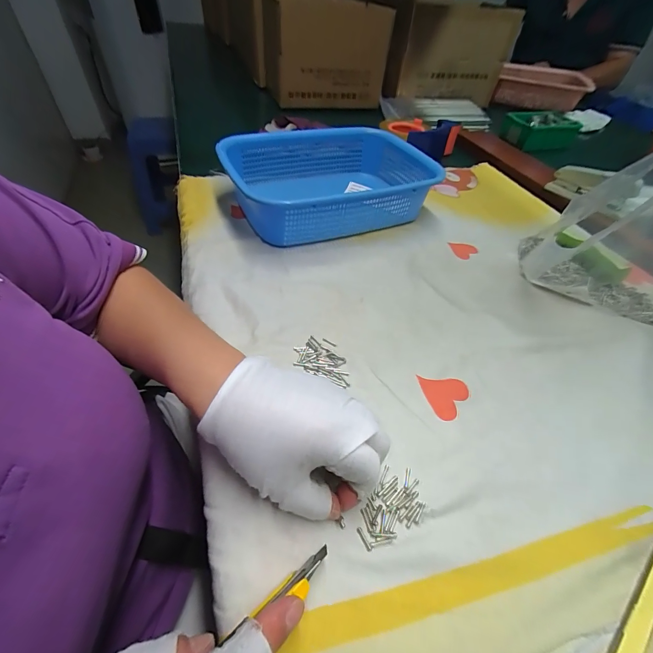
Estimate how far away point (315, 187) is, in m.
0.45
